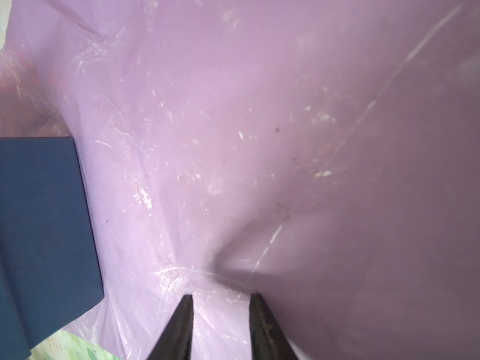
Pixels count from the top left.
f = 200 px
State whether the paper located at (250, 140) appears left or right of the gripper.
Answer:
From what I can see, right.
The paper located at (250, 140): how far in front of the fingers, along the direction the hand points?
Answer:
The paper located at (250, 140) is 17 mm ahead.
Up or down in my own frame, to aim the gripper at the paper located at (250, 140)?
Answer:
Shift up.
